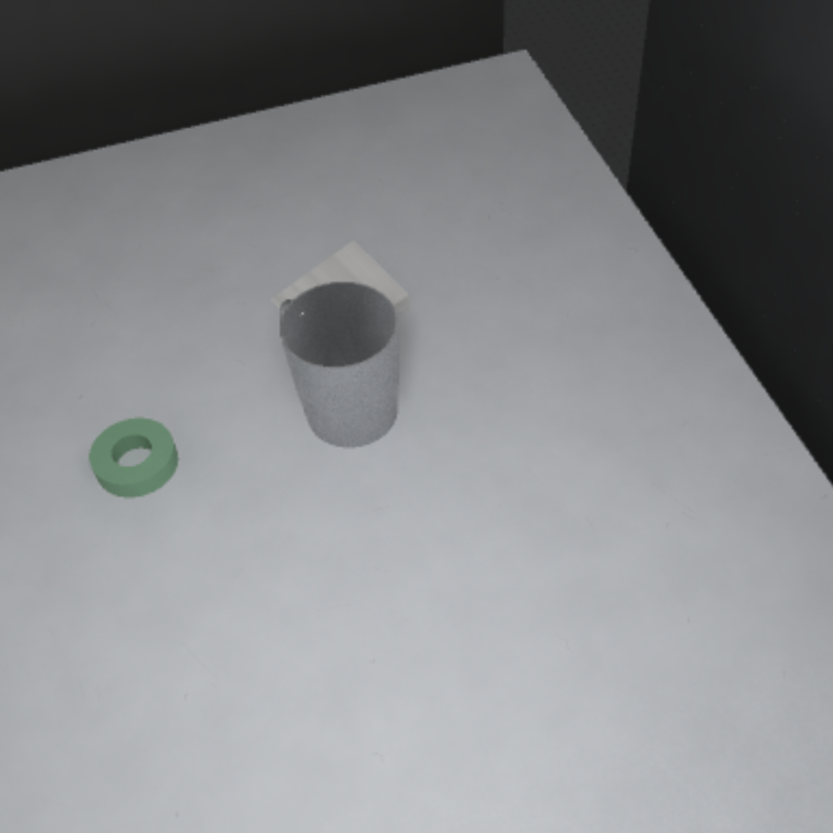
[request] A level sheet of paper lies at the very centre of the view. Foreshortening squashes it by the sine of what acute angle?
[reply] 52°
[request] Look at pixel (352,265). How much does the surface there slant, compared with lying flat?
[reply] 12°
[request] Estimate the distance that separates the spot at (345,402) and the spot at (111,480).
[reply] 198 mm
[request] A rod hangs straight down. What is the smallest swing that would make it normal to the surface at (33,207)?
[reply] 0°
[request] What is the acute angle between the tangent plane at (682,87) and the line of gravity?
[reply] 0°
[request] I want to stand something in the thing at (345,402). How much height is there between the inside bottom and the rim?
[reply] 104 mm
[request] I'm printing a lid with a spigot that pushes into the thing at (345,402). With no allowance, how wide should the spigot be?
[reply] 88 mm
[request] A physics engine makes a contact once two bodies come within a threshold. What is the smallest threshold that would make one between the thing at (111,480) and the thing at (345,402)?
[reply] 107 mm
